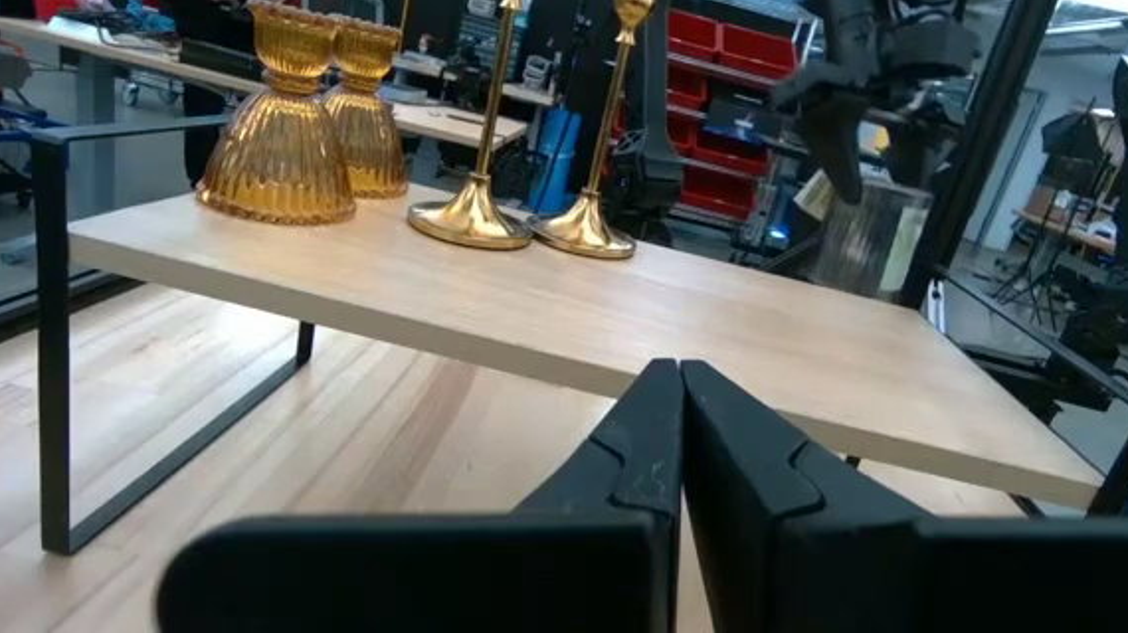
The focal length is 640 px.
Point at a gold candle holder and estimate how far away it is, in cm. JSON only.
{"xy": [276, 179], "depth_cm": 28.8}
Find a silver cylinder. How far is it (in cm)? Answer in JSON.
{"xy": [875, 228], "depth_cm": 53.0}
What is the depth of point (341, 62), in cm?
34.8
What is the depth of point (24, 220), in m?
2.54
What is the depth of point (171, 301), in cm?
49.1
